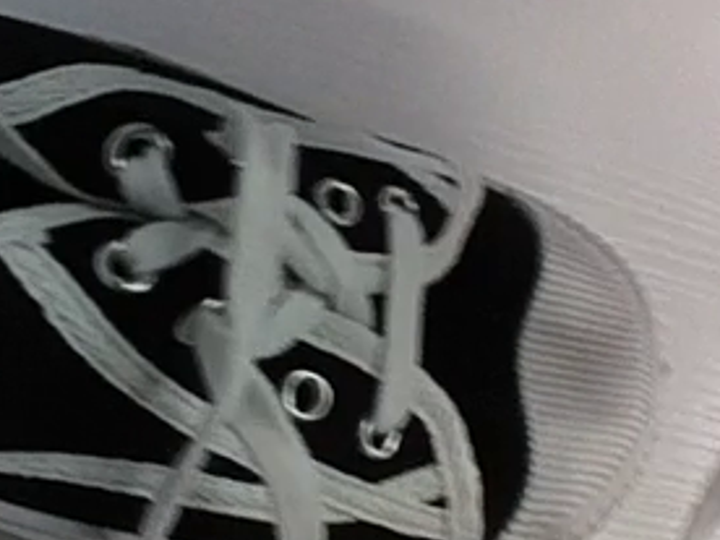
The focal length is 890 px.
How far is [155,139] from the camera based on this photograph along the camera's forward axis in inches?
4.60

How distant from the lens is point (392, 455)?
15.1 cm

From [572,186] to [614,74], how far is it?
0.170 feet

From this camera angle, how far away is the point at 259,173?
0.118 m

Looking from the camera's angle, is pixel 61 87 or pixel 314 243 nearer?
pixel 61 87

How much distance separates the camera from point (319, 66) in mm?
226

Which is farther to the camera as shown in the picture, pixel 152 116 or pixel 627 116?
pixel 627 116

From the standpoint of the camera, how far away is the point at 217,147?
12.2 cm

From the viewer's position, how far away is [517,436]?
167mm

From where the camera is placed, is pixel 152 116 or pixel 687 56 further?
pixel 687 56

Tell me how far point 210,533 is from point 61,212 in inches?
2.19

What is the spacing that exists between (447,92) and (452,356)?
10.1cm

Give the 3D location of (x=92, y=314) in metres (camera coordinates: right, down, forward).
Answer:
(-0.034, 0.006, 0.111)

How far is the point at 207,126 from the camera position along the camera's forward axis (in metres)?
0.122

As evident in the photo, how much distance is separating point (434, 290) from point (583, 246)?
44 millimetres

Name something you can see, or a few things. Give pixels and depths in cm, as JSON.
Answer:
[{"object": "black sneaker", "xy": [63, 322], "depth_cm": 11.0}]

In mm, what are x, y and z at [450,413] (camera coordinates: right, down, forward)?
(16, 25, 157)

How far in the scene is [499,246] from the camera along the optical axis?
17.8 centimetres
